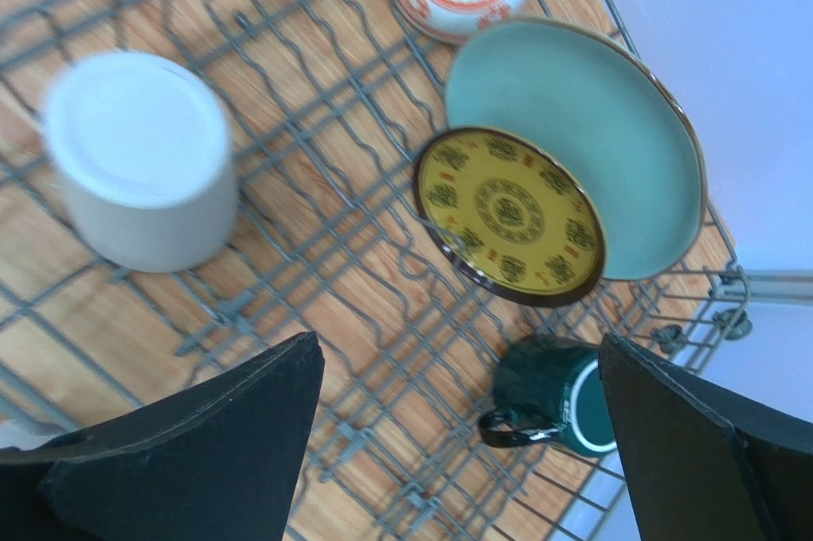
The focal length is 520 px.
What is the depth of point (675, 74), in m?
0.50
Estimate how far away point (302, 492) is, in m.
0.36
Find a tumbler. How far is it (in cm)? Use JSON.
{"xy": [140, 156], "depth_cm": 19.0}
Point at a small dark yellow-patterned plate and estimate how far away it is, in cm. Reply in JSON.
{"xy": [510, 215], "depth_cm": 35.9}
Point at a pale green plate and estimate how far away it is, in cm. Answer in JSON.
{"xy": [607, 130], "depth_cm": 30.1}
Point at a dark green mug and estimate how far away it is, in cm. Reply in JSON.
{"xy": [553, 412], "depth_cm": 36.5}
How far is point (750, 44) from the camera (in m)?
0.43
